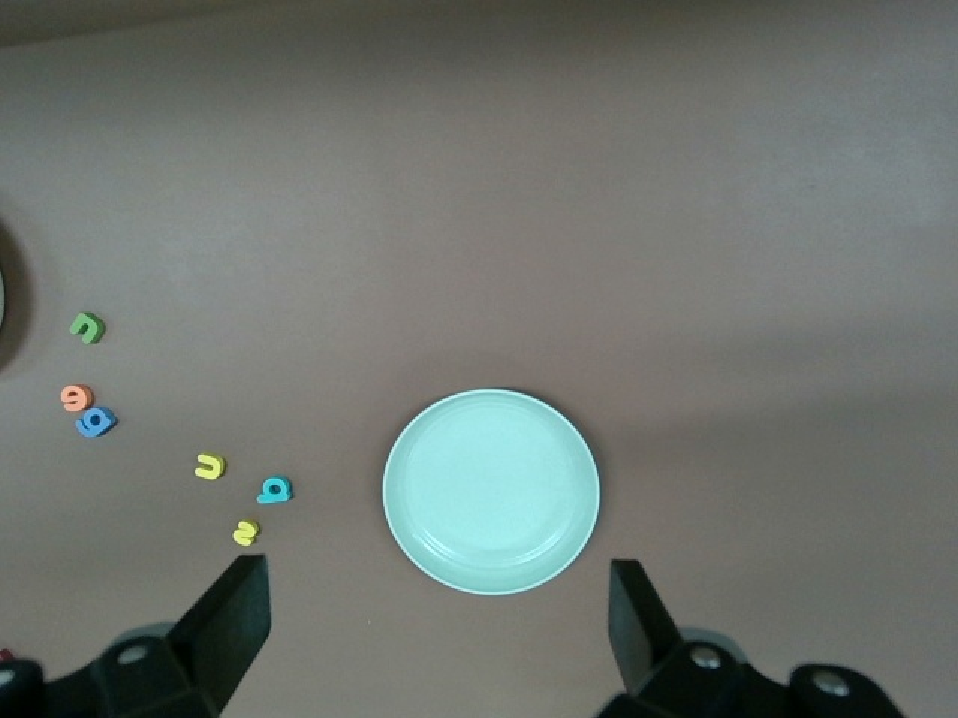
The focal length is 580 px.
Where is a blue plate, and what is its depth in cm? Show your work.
Pixel: (490, 482)
Edges: (383, 492), (599, 492)
Span in the image = 599 − 383 = 216 px
Real span ≈ 19.7 cm
Distance from the camera = focal length × real span ÷ span in the image = 580 × 19.7 ÷ 216 = 52.9 cm
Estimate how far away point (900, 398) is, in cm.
51.6
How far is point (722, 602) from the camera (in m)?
0.555
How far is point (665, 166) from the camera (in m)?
0.497
